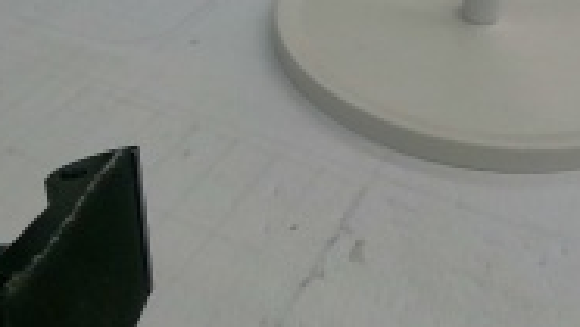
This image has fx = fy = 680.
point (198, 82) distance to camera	12.4 inches
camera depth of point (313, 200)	10.2 inches
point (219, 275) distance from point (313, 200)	1.9 inches
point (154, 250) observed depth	9.5 inches
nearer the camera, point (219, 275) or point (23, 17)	point (219, 275)
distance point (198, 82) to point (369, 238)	4.7 inches
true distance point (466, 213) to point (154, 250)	4.5 inches
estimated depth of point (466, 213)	10.0 inches
